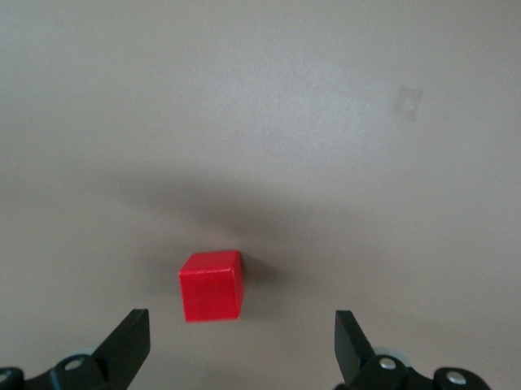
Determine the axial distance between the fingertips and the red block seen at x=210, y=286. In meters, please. 0.107 m
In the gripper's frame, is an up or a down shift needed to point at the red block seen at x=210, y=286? down
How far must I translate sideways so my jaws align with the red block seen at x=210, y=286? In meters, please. 0.035 m left
